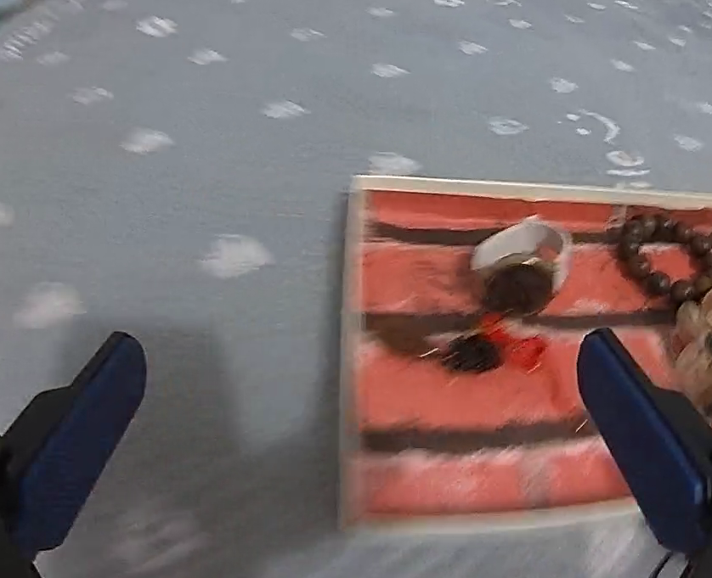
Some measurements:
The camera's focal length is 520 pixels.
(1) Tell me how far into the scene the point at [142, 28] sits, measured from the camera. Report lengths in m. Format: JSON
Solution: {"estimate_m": 0.608}
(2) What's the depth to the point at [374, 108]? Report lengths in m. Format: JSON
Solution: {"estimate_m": 0.494}
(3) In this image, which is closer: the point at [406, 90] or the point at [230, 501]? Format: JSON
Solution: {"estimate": "point at [230, 501]"}
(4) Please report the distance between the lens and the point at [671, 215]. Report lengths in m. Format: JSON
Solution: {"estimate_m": 0.370}
